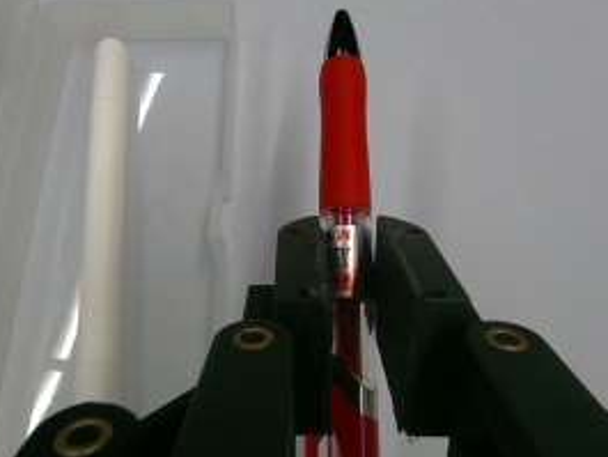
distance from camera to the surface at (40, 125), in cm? Seen from the camera, the surface at (40, 125) lies at a depth of 18.7 cm.
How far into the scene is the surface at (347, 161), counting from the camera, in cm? From the lens, the surface at (347, 161) is about 9.5 cm away.
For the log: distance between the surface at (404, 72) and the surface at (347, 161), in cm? The segment joining the surface at (404, 72) and the surface at (347, 161) has a length of 11.7 cm.
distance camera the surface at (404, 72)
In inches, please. The surface at (404, 72) is at a depth of 7.7 in.
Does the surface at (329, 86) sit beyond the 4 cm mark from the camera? yes
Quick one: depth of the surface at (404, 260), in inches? From where the picture was taken, the surface at (404, 260) is about 3.2 in away.
